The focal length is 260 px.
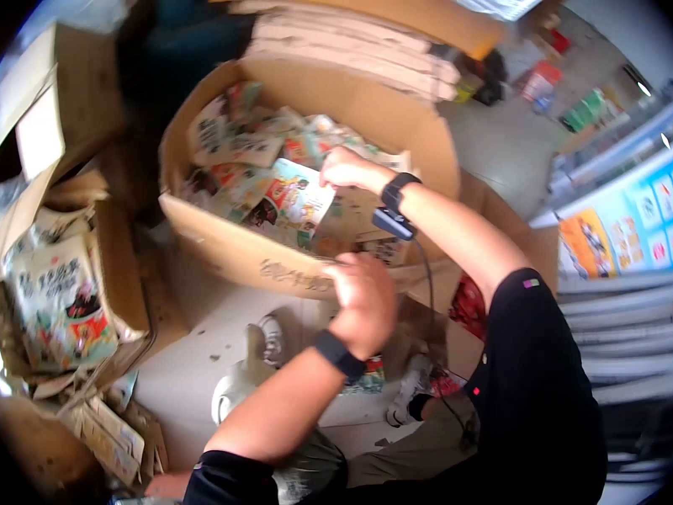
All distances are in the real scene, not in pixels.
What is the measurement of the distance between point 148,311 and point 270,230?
323 millimetres

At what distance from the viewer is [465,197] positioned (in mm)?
800

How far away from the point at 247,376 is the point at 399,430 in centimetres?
73.6

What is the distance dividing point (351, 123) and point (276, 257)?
54.9 cm

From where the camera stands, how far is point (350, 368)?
23.3 cm

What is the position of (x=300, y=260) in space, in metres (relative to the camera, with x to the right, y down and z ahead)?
(-0.057, 0.013, 0.406)

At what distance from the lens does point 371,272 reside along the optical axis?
310mm

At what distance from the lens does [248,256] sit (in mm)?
444

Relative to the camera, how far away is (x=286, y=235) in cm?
51.6

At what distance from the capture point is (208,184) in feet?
1.803

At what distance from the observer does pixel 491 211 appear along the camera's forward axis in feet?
2.474

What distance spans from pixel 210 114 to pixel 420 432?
2.999ft

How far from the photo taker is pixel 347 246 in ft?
2.185

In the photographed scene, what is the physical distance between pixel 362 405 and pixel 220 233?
0.726 m

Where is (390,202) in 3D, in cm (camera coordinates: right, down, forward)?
(7.4, -6.8, 34.4)

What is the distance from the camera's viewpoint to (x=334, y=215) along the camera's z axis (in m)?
0.671

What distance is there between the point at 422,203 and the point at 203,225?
13.08 inches

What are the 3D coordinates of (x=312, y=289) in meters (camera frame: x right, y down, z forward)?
(-0.049, 0.074, 0.518)
